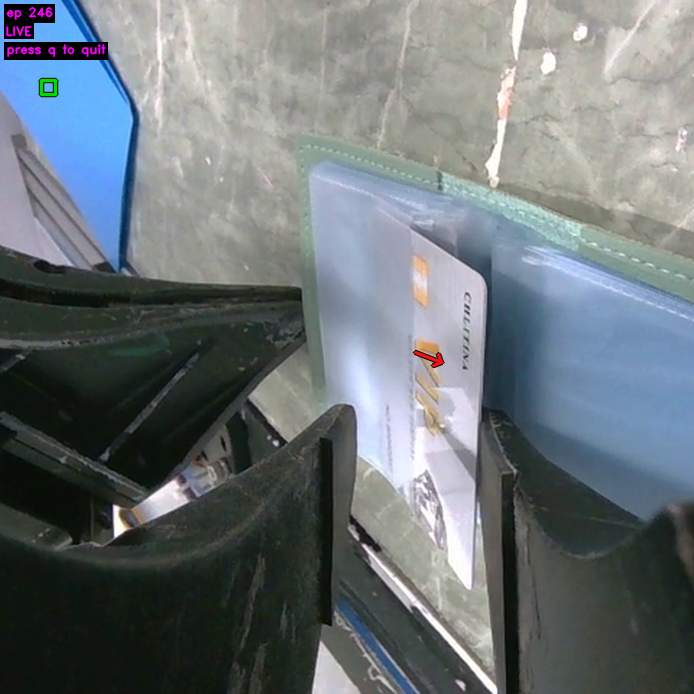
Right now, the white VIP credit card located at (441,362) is 0.016 m from the gripper tips.
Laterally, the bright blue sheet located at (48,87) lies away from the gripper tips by 0.223 m to the left.
